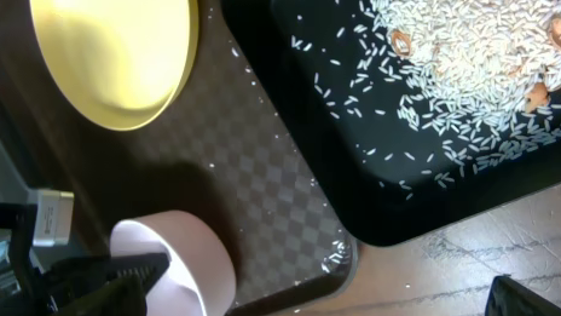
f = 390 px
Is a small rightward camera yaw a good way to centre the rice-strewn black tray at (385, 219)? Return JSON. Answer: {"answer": "yes"}
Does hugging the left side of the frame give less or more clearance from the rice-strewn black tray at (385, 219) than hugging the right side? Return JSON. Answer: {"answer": "more"}
